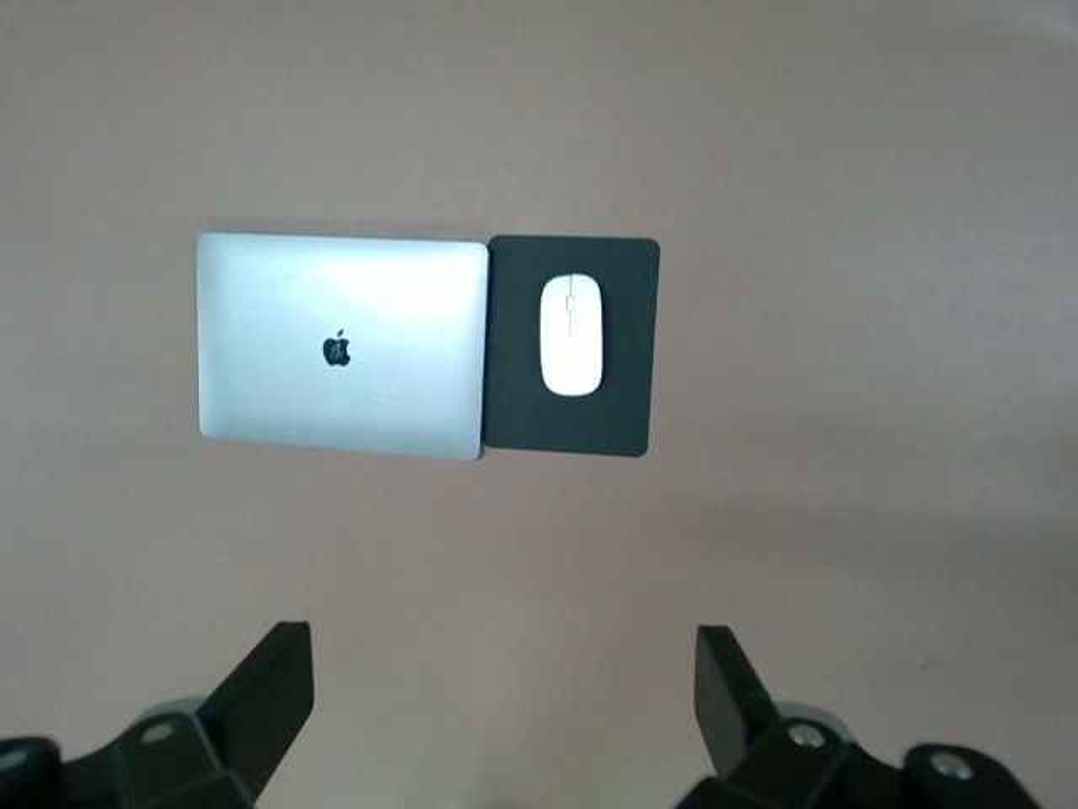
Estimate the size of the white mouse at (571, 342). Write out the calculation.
Real size ≈ 11.2 cm
Endpoints: (571, 275), (571, 395)
Size in pixels = 395 − 275 = 120 px
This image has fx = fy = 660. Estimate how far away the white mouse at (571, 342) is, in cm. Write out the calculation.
Depth = focal length × real size ÷ size in pixels = 660 × 11.2 ÷ 120 = 61.6 cm
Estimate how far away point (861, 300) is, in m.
0.593
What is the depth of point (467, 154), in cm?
62.0
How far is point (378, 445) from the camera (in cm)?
66.1
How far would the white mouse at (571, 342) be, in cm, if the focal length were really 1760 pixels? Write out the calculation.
Depth = focal length × real size ÷ size in pixels = 1760 × 11.2 ÷ 120 = 164.3 cm
